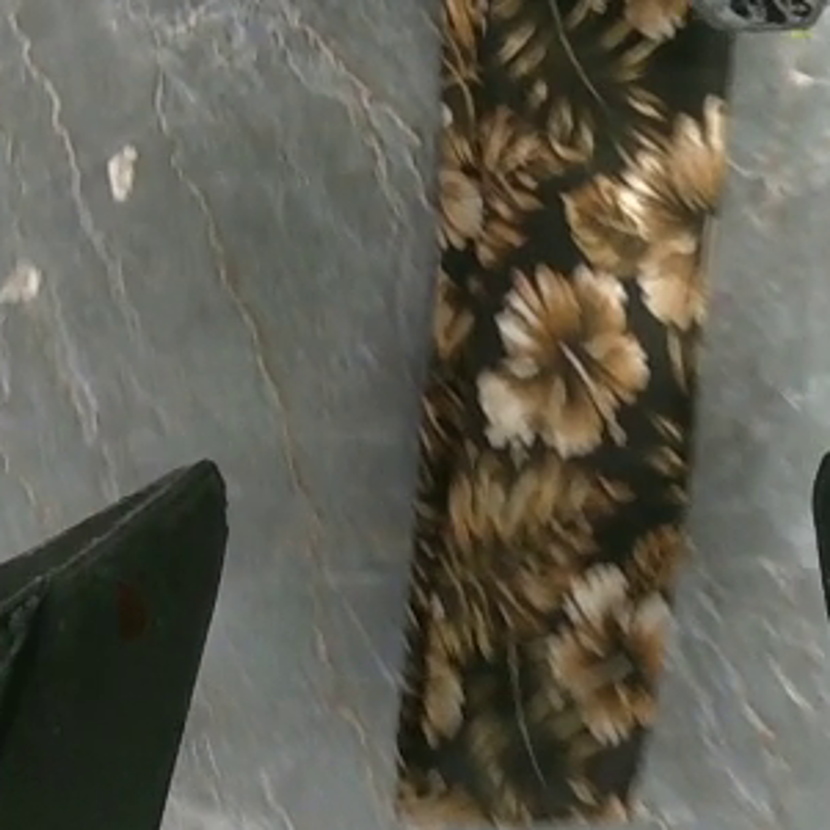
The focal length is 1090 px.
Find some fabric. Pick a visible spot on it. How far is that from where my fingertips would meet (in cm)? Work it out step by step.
Where the fingertips would meet: pixel (519, 487), depth ≈ 14.9 cm
Fabric: pixel (585, 78), depth ≈ 14.7 cm
Ahead = object depth - fingertip depth = 14.7 - 14.9 = -0.2 cm
Right of the fingertips ≈ 0.9 cm
Down from the fingertips ≈ -5.6 cm
Distance = √(ahead² + right² + down²) = √((-0.2)² + 0.9² + (-5.6)²) = 5.7 cm
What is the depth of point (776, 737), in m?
0.181
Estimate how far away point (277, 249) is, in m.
0.167
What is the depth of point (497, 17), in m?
0.146
